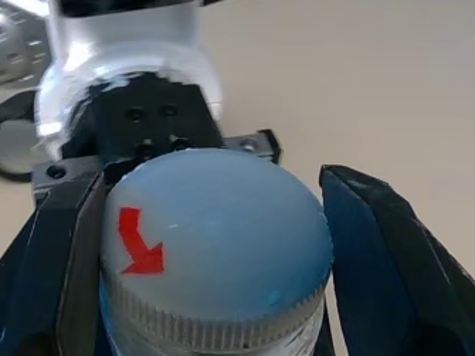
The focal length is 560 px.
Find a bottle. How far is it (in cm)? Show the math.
Location: (216, 240)
Opposite edges: (102, 279), (324, 290)
Size in pixels = sqrt((324 - 102)^2 + (290 - 279)^2) = 222 px
True size ≈ 4.4 cm
Distance from the camera = focal length * true size / size in pixels = 560 * 4.4 / 222 = 11.1 cm
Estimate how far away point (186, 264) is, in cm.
10.9
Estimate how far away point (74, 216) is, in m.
0.104
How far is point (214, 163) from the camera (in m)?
0.132
